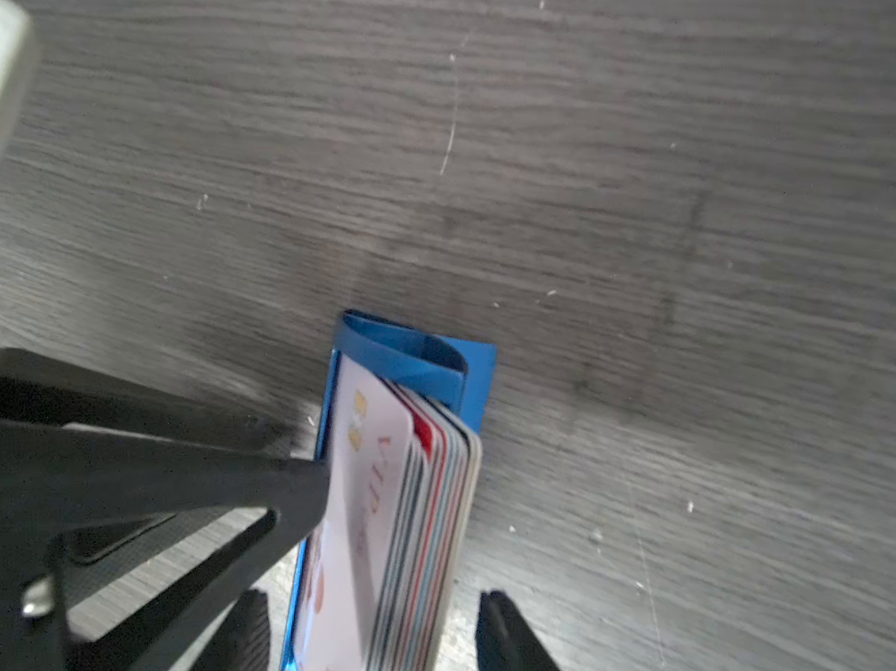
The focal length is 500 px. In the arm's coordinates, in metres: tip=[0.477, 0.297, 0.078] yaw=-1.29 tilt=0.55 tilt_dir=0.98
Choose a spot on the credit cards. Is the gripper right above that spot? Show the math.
Credit cards: at (406, 535)
Spot straight below the gripper: (443, 502)
Offset right in the picture ≈ 0.006 m (measured parallel to the ground, though from here the point appears left of the landing spot)
Offset up in the picture ≈ 0.015 m (measured parallel to the ground, though from here the point appears below the landing spot)
Picture right, in the arm's axes = (cos(yaw), sin(yaw)) = (cos(-1.29), sin(-1.29)) = (0.277, -0.961)
Picture up, in the arm's axes = (-sin(yaw), cos(yaw)) = (0.961, 0.277)
Move = offset right · picture right + offset up · picture up = 0.006 · (0.277, -0.961) + 0.015 · (0.961, 0.277) = (0.016, -0.002) m
Goal = tip + move = (0.477, 0.297) + (0.016, -0.002) = (0.493, 0.295) m
Length of the move = √(0.016² + (-0.002)²) = 0.016 m
Lined up (within 0.02 m)? 0.016 < 0.02, so yes
